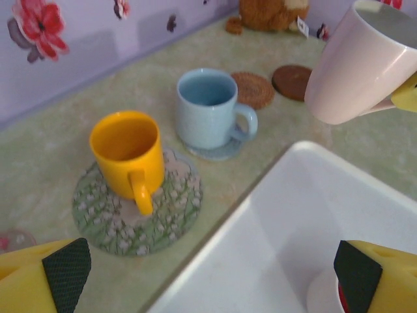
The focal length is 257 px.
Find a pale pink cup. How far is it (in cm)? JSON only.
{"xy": [358, 62], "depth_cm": 21.6}
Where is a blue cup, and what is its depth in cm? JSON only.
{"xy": [207, 107], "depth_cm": 34.9}
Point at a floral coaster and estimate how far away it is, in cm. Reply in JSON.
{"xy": [166, 218], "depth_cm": 34.6}
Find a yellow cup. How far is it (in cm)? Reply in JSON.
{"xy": [127, 152], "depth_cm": 37.4}
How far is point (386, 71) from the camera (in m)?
0.210
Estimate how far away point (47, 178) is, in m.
0.374
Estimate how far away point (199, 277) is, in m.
0.303
